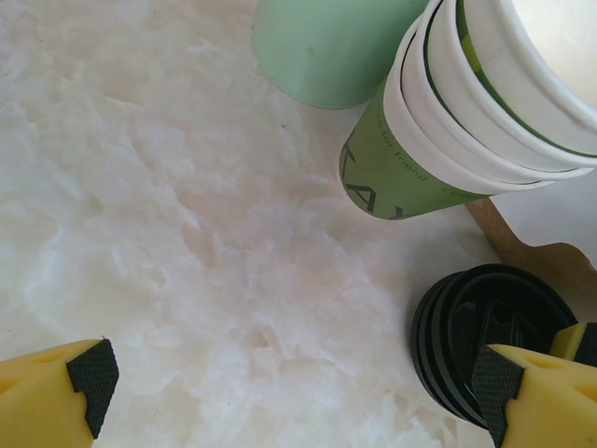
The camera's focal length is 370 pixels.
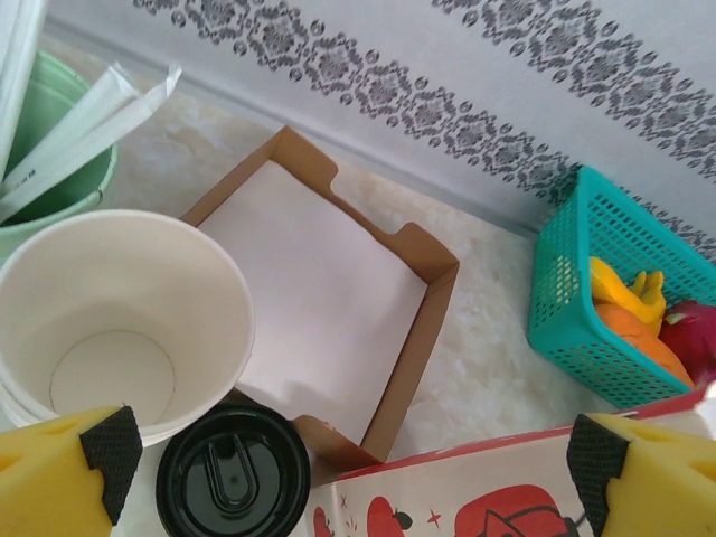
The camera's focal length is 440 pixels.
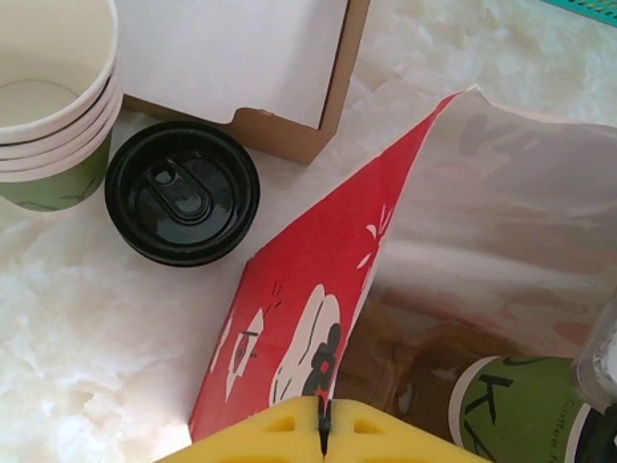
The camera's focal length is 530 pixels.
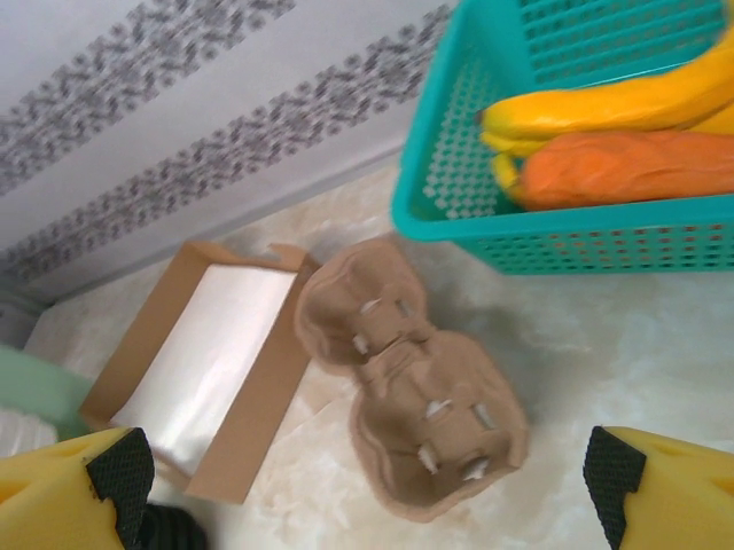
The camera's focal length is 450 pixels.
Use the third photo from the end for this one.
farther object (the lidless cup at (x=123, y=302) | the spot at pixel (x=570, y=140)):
the spot at pixel (x=570, y=140)
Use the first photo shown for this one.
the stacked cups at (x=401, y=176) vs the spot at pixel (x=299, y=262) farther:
the spot at pixel (x=299, y=262)
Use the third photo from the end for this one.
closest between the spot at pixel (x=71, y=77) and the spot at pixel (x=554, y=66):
the spot at pixel (x=71, y=77)
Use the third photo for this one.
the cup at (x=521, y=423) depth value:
212 mm
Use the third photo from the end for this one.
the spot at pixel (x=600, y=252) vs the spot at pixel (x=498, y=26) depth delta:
201 mm
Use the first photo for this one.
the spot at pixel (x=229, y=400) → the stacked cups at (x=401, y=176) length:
150 mm
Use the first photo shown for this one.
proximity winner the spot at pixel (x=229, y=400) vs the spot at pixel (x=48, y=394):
the spot at pixel (x=48, y=394)
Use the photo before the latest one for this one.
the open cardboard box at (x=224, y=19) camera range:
373 mm
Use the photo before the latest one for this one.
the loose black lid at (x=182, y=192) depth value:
328 mm
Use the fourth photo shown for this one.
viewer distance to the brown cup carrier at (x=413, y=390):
313 mm
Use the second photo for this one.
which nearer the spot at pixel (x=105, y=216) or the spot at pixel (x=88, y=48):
the spot at pixel (x=105, y=216)
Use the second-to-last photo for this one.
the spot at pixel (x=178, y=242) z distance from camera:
320 mm
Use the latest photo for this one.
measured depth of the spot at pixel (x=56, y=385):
448 mm
